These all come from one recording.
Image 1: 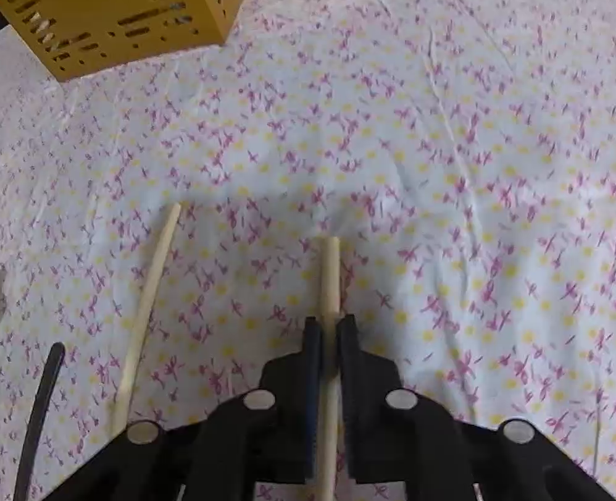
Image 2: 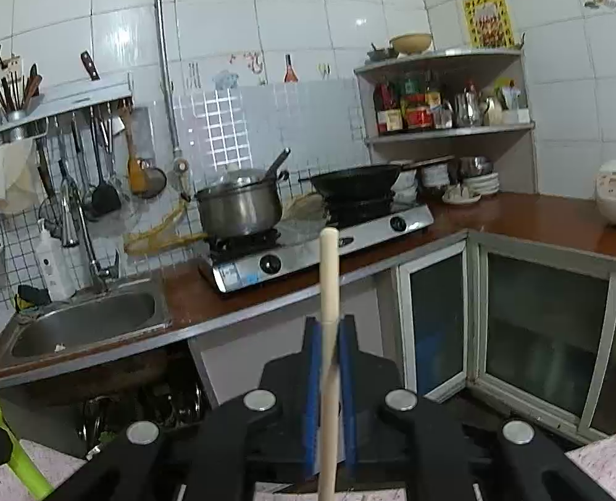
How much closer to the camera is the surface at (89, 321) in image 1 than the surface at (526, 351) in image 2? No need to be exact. 96 centimeters
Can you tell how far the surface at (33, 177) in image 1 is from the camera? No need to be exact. 19 centimeters
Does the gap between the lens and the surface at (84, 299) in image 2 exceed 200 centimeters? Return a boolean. false
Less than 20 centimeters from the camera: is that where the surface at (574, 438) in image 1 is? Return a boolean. true
